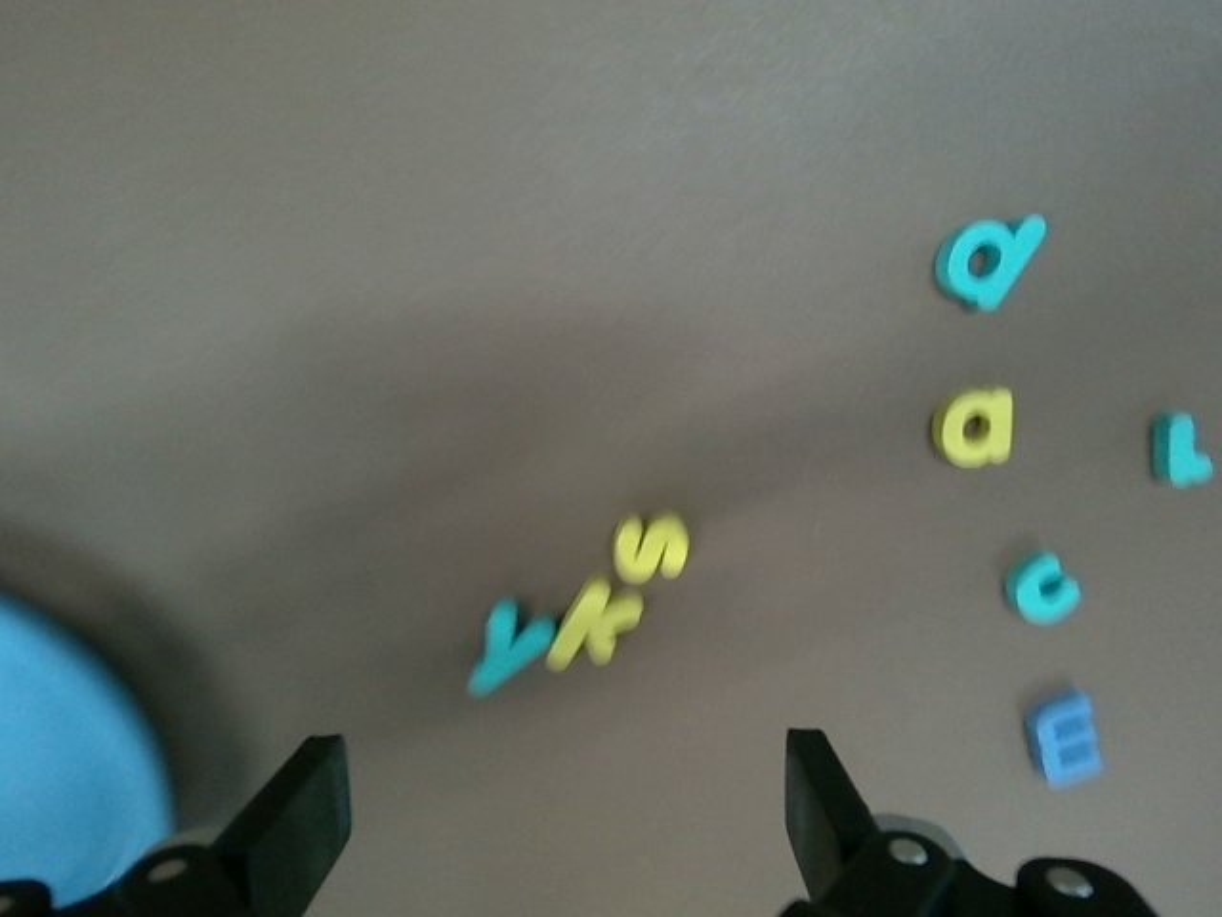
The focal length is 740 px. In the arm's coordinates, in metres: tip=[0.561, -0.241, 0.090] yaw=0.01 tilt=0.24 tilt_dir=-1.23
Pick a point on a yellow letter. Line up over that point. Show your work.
Yellow letter: pixel (974, 425)
Where the gripper would land: (564, 558)
Error right in the image ≈ 0.145 m
Error up in the image ≈ 0.043 m
Image right, in the arm's axes = (cos(yaw), sin(yaw)) = (cos(0.01), sin(0.01)) = (1.000, 0.010)
Image up, in the arm's axes = (-sin(yaw), cos(yaw)) = (-0.010, 1.000)
Move = error right * image right + error up * image up = 0.145 * (1.000, 0.010) + 0.043 * (-0.010, 1.000) = (0.145, 0.044) m
Target = tip + move = (0.561, -0.241) + (0.145, 0.044) = (0.706, -0.197) m
Distance to move = sqrt(0.145^2 + 0.044^2) = 0.152 m
Lined up to begin with (within 0.02 m)? 0.152 >= 0.02, so no
